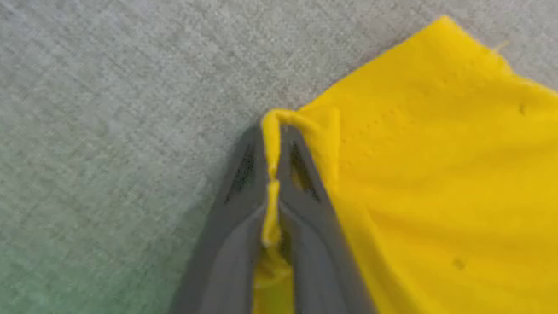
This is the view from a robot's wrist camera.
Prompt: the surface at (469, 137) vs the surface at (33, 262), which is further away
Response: the surface at (469, 137)

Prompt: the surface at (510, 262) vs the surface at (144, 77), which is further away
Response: the surface at (510, 262)

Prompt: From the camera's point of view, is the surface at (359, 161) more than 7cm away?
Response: yes

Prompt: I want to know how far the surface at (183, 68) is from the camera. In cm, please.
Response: about 8.9cm

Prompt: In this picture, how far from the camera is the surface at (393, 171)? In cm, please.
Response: about 10.5cm

